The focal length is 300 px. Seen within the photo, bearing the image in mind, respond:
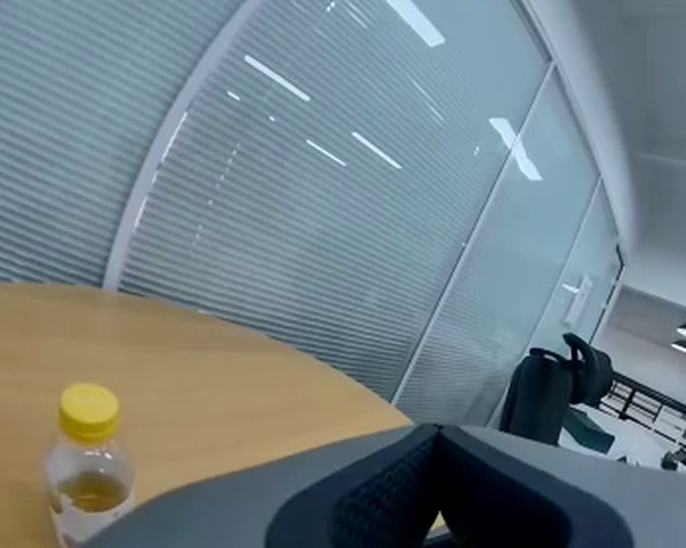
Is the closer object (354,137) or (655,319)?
(354,137)

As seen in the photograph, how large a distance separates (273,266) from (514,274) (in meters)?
1.27

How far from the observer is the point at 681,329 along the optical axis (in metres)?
2.36

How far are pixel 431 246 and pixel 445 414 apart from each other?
1038mm

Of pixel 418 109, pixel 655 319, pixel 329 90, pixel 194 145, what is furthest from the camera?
pixel 655 319

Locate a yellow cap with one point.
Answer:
(89, 410)

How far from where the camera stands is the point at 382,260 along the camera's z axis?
1.07 metres

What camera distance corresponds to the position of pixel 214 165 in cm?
76.7

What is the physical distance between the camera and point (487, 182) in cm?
117.6

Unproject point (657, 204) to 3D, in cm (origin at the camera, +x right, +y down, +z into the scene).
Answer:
(389.4, -97.1, 238.1)

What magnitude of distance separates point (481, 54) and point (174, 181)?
1160mm

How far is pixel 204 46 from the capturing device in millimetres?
644

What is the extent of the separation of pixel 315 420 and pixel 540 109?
5.387 ft

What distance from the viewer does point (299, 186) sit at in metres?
0.88

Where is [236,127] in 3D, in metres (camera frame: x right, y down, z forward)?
(-0.290, -0.371, 0.758)

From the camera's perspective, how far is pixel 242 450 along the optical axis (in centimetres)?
41.1

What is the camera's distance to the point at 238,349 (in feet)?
2.37

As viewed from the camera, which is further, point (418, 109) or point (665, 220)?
point (665, 220)
